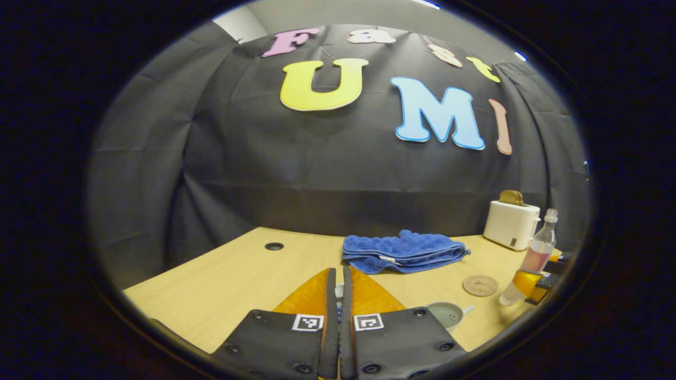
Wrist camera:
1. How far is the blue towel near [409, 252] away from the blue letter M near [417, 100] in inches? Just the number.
23.1
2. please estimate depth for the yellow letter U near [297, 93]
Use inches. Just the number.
20.1
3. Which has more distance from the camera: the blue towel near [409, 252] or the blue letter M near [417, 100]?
blue letter M
